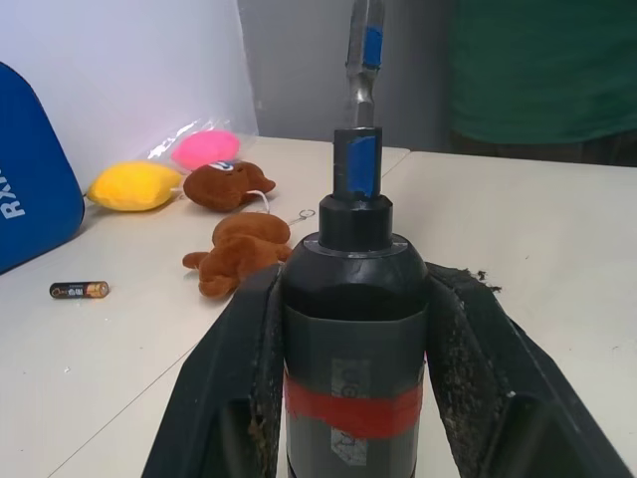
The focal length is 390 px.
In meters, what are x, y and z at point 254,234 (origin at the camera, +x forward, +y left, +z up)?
(0.341, 0.054, 0.004)

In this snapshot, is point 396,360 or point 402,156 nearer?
point 396,360

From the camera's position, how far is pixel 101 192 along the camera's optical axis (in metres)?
0.510

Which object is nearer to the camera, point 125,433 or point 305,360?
point 305,360

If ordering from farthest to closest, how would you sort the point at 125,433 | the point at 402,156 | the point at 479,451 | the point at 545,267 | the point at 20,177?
the point at 402,156 > the point at 20,177 > the point at 545,267 > the point at 125,433 > the point at 479,451

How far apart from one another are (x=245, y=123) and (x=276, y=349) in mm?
886

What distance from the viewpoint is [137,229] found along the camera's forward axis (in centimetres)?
47.5

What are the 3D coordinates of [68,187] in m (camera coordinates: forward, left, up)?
(0.450, 0.287, 0.060)

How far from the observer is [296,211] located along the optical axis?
1.536ft

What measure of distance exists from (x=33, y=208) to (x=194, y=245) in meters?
0.180

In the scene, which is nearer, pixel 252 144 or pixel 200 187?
pixel 200 187

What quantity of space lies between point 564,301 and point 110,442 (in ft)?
1.032

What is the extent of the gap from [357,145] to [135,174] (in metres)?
0.508

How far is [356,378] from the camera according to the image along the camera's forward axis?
82 millimetres

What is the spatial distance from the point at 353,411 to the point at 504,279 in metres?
0.274

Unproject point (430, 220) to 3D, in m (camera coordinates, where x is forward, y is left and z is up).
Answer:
(0.416, -0.119, 0.020)

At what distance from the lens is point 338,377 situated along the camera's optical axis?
0.271 ft

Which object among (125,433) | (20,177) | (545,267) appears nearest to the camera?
(125,433)

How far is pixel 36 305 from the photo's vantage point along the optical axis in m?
0.355

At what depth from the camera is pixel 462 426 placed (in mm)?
71

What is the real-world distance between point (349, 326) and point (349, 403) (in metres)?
0.018

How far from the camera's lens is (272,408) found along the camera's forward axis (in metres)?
0.069

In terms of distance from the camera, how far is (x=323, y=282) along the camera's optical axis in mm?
81
